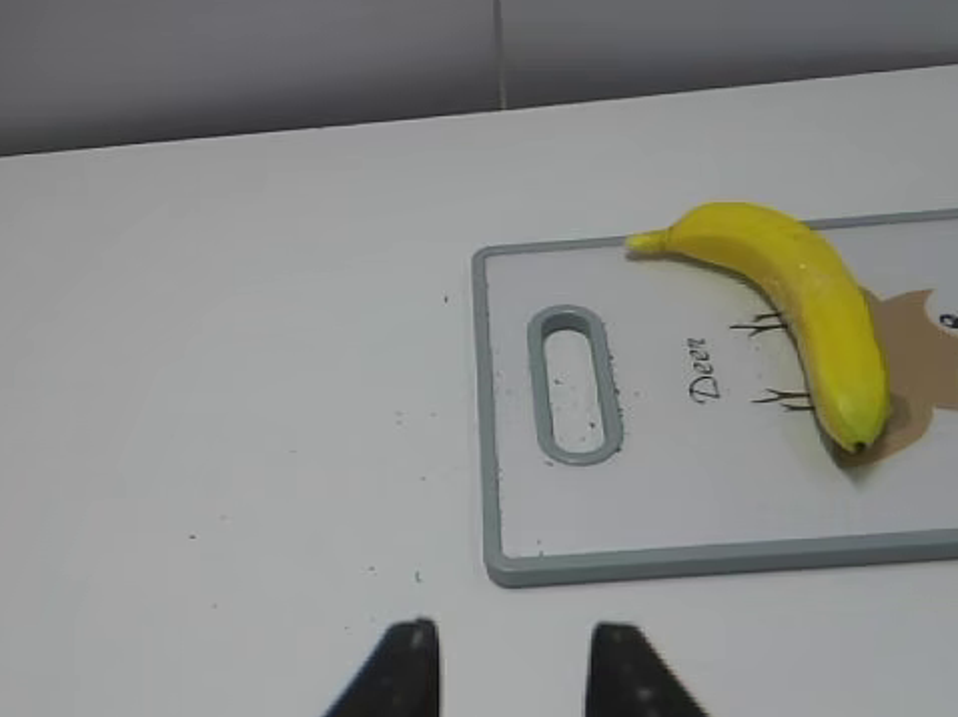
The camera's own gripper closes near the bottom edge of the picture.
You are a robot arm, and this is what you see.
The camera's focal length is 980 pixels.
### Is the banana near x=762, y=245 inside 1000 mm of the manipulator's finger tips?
yes

